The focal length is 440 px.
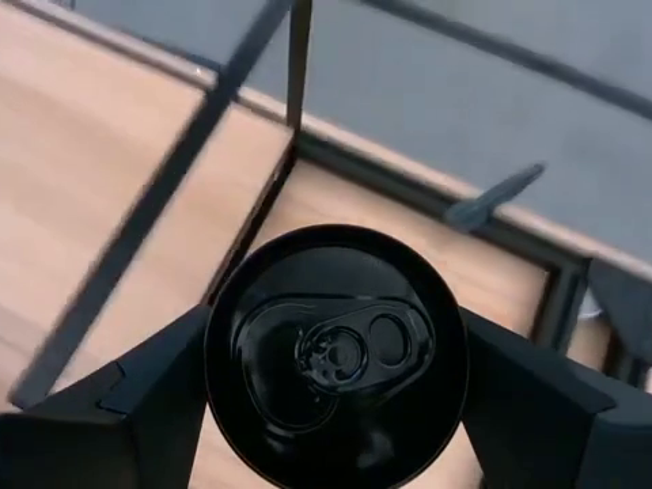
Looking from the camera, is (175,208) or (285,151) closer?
(175,208)

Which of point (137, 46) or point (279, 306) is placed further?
point (137, 46)

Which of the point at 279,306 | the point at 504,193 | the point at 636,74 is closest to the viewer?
the point at 279,306

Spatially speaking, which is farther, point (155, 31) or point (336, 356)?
point (155, 31)

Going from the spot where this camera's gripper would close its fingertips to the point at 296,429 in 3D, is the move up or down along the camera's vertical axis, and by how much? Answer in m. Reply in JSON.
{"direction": "down", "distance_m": 0.018}

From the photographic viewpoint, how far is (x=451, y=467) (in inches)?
12.12

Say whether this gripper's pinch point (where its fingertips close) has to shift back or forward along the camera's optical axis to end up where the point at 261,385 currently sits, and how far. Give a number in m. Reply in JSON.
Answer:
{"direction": "back", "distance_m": 0.020}

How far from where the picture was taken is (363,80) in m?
1.42

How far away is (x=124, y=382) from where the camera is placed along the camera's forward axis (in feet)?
0.21

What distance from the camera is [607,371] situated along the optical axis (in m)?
0.33

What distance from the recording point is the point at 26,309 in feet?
0.87

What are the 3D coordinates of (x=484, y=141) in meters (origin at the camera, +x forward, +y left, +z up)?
(1.396, -0.482, 0.315)

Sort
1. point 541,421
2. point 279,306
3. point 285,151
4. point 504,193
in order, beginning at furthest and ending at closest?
point 504,193 > point 285,151 > point 279,306 > point 541,421

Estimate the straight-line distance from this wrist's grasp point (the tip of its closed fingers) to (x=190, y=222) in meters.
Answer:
0.21

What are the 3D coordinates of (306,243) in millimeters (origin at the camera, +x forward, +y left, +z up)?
(98, 5, 0)

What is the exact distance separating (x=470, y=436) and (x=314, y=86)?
4.621ft

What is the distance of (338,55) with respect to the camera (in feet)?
4.71

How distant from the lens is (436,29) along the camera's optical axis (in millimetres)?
1506

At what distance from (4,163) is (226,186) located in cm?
15.7

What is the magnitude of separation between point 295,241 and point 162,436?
4.7cm

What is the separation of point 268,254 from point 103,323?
218mm

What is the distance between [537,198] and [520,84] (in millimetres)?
395

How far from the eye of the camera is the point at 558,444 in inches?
2.70

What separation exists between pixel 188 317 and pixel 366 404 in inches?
1.67

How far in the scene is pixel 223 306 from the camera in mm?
93

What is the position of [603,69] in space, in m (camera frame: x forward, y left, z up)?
(1.519, -0.909, 0.574)

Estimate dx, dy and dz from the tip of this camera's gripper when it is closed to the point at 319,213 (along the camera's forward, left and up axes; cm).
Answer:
(24.0, 0.7, 4.3)
